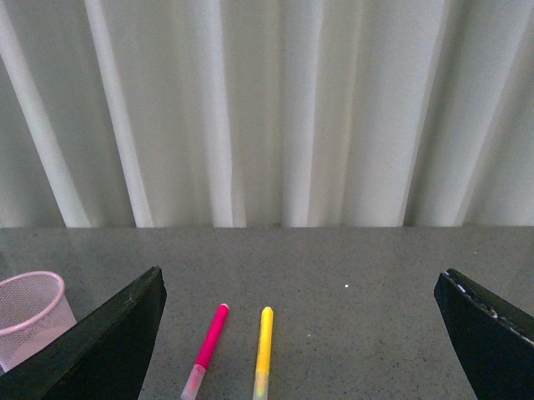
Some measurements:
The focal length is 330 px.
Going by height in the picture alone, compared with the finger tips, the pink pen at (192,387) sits lower.
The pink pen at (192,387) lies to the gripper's left.
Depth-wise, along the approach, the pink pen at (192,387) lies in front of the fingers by 133 millimetres.
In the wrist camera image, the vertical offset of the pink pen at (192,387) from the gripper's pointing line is 282 millimetres down.
